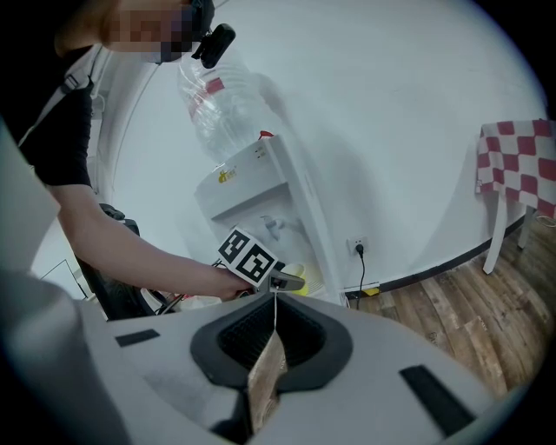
point (340, 155) observed depth ... 0.417 m
depth at point (210, 113) ... 0.279 m
camera-to-point (308, 315) distance ... 0.068 m
point (195, 115) z-depth ... 0.300 m
depth to point (264, 156) ... 0.240 m
distance from camera to point (319, 231) ... 0.287 m
real distance point (264, 156) to point (308, 315) ... 0.258 m
point (360, 181) depth value ... 0.431 m
